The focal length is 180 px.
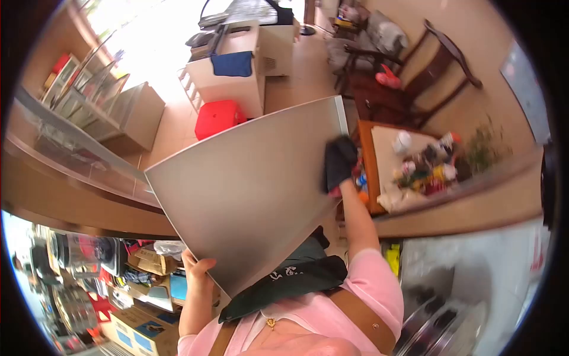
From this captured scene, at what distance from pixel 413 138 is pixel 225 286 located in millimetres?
1385

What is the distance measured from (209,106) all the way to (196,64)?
35.0 cm

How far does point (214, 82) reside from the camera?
108.5 centimetres

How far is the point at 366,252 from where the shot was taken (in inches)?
12.60

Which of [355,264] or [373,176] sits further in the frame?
[373,176]

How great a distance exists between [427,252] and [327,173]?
0.58 meters

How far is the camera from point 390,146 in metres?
0.83

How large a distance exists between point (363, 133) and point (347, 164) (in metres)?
0.43

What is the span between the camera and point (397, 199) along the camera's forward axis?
2.108 feet

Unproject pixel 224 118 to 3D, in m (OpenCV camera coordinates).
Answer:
(-0.387, -0.481, 1.225)

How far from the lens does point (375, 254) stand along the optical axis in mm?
302

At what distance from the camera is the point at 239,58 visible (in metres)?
0.91

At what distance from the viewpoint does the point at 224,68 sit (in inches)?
37.75

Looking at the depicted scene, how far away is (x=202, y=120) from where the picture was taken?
1201 millimetres

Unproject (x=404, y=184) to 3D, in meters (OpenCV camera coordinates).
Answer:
(0.531, -0.002, 0.630)

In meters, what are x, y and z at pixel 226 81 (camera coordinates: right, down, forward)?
(-0.356, -0.716, 1.082)

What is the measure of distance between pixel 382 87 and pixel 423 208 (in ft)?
3.82

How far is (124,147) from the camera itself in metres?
1.48

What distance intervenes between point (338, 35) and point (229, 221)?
2598 mm
